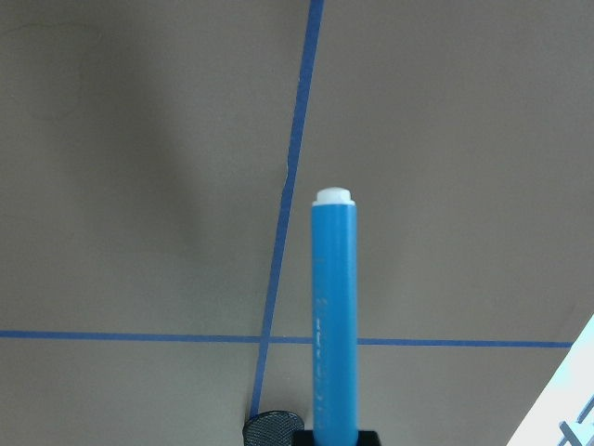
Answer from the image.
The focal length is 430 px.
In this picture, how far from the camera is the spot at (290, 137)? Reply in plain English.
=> About 0.373 metres.
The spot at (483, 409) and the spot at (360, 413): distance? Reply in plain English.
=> Best guess: 0.183 metres.
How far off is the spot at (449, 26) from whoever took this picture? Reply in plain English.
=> About 0.336 metres from the camera.
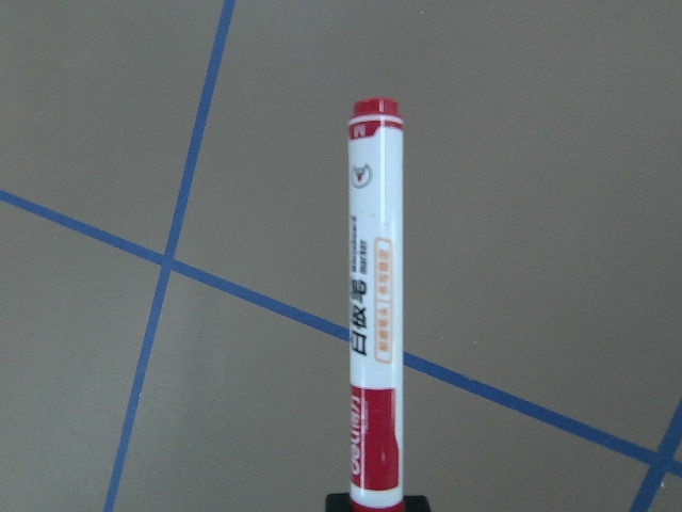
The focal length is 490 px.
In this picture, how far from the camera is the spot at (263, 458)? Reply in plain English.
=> About 0.421 metres.
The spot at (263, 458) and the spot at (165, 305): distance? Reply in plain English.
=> Best guess: 0.157 metres.
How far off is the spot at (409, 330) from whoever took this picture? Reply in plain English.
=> About 0.373 metres from the camera.
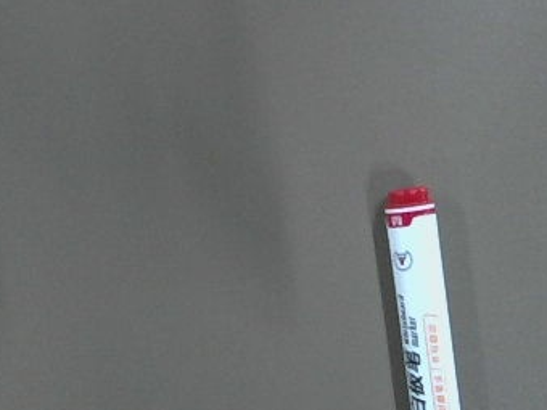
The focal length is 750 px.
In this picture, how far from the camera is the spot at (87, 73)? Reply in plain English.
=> About 0.237 metres.
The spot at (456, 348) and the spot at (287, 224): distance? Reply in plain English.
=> Best guess: 0.067 metres.
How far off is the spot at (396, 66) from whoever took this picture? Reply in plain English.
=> About 0.236 metres from the camera.
